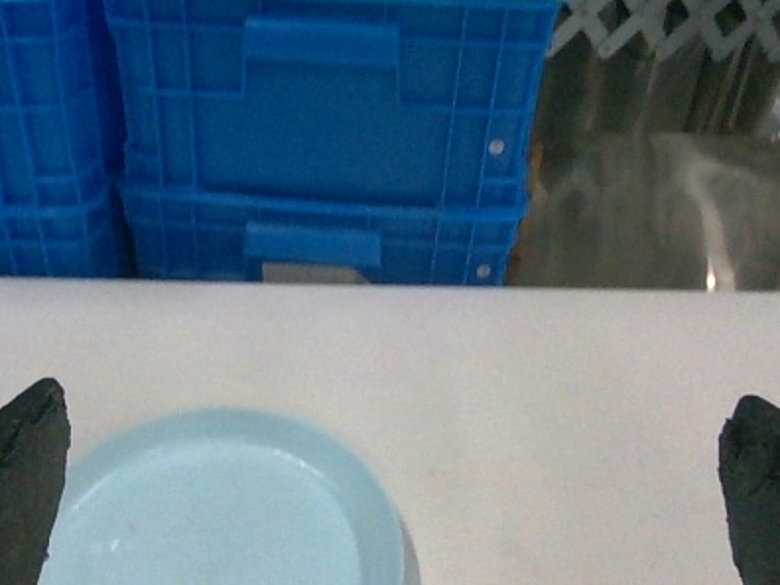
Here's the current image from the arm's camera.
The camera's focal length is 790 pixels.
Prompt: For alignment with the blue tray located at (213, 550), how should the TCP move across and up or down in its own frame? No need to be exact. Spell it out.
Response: left: three inches, down: ten inches

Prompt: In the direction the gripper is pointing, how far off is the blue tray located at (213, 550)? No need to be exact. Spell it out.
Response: seven inches

